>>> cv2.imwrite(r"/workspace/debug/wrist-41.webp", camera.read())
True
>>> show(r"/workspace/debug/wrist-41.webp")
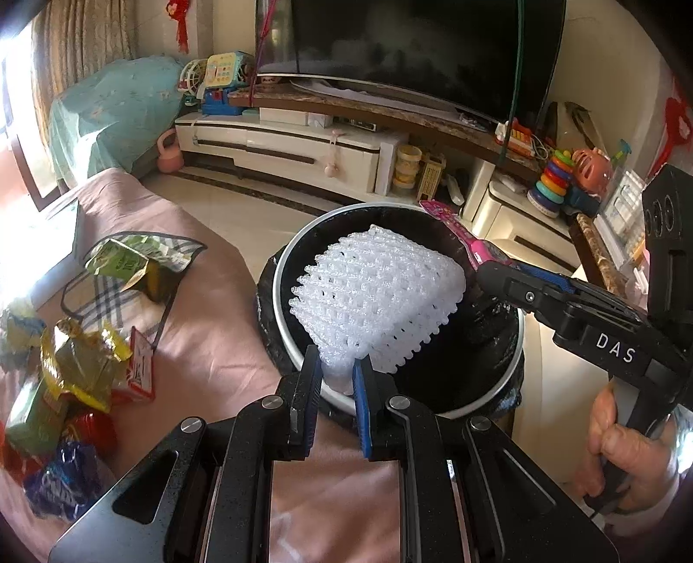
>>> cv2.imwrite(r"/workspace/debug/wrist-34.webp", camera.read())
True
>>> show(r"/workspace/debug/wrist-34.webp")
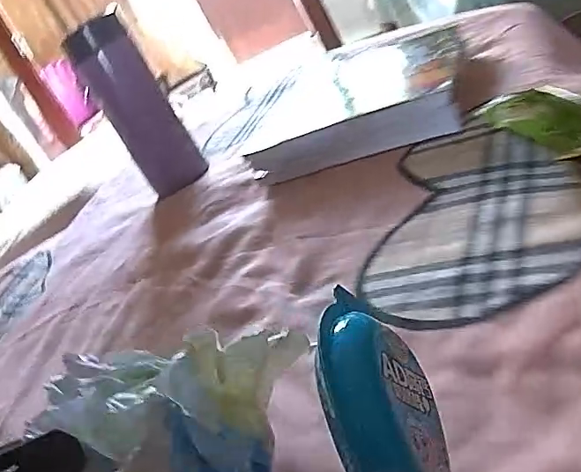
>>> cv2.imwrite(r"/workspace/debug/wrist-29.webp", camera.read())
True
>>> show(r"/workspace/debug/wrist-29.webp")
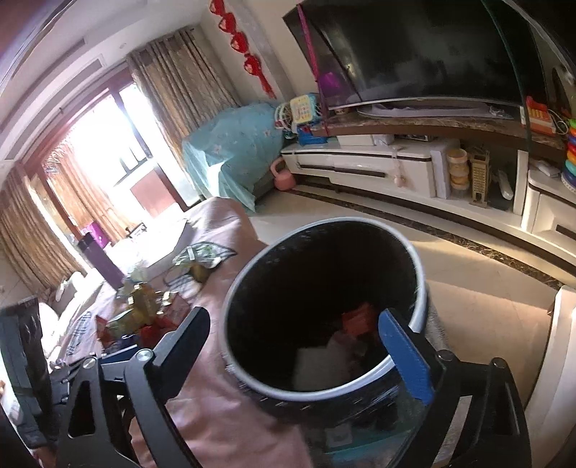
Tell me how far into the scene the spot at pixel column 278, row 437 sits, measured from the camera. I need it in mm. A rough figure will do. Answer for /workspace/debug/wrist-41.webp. 67 mm
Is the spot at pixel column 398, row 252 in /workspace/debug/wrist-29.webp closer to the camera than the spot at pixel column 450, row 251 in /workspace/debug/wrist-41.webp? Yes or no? Yes
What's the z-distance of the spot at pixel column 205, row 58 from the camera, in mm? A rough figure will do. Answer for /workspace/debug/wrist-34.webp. 3680 mm
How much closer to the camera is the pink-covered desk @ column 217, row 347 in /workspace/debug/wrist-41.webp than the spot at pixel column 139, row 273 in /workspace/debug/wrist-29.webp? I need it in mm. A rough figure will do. 194 mm
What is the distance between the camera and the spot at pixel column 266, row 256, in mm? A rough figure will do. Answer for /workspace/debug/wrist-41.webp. 915 mm
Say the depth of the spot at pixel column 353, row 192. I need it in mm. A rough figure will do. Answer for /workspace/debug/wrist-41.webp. 995 mm
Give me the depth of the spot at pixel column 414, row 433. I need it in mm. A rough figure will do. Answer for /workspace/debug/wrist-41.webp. 62 mm
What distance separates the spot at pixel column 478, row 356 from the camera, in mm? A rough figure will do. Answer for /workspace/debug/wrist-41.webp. 204 mm
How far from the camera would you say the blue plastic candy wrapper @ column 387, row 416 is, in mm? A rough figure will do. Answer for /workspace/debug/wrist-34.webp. 96 mm
